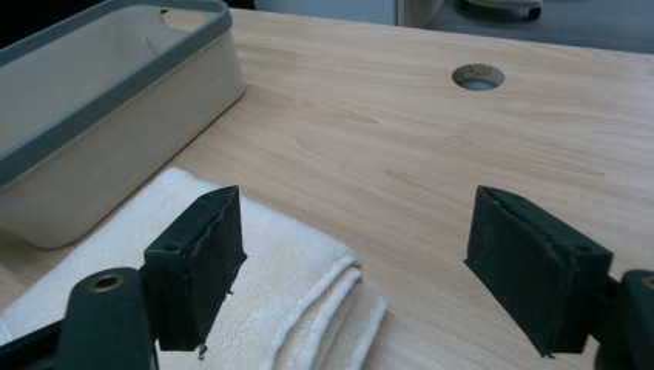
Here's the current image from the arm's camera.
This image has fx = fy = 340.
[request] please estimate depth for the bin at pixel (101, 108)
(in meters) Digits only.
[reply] 0.238
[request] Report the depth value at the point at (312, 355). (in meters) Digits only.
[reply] 0.145
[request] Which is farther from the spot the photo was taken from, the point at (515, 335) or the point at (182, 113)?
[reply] point at (182, 113)
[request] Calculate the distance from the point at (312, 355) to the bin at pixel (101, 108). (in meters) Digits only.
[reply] 0.222
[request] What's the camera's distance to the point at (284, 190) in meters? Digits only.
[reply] 0.270
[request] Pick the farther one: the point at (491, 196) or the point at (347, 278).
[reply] point at (347, 278)
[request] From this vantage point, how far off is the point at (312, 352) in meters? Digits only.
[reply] 0.145
